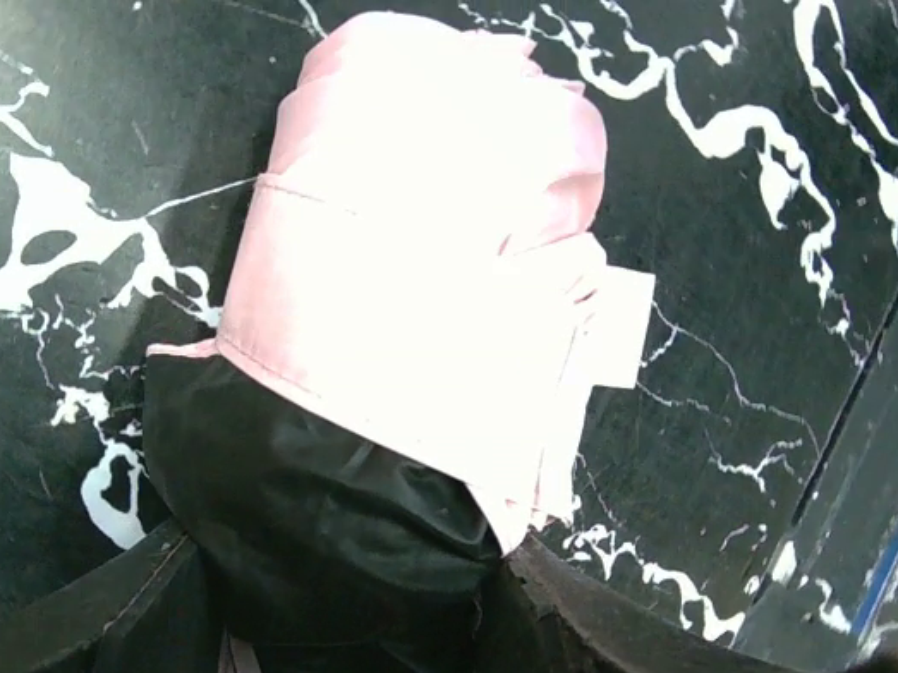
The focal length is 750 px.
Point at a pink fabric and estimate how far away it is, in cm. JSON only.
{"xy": [431, 313], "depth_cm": 9.9}
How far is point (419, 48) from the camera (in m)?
0.10
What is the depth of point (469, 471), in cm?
10.2
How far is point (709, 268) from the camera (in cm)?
20.7
